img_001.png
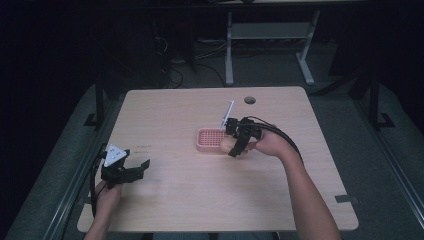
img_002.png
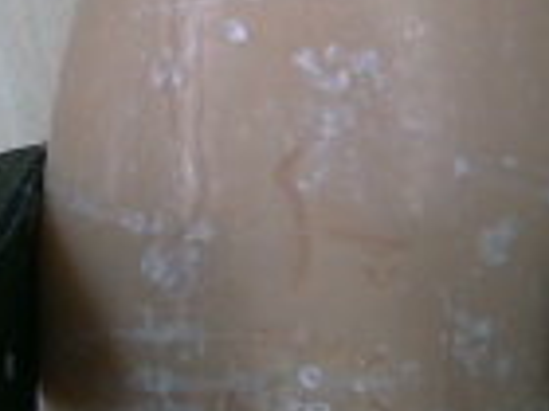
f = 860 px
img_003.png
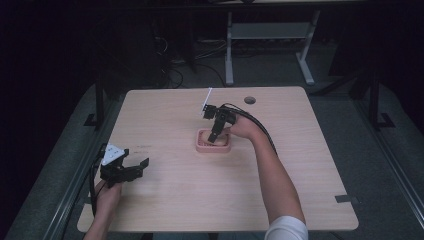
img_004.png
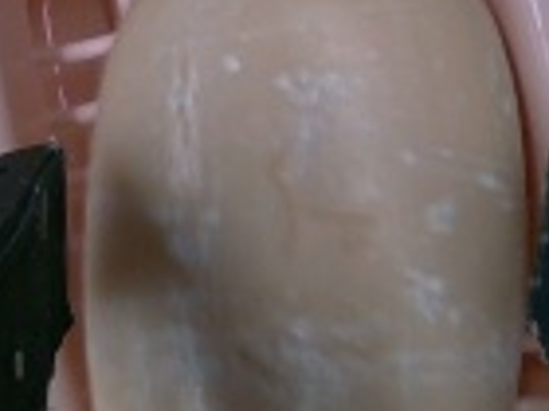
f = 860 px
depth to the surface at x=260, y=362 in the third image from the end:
2.9 inches
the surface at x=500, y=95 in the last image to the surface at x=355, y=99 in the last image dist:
0.7 inches
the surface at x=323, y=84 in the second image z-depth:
2.8 inches
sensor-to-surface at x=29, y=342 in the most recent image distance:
3.2 inches
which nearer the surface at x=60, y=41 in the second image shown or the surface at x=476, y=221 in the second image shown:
the surface at x=476, y=221 in the second image shown
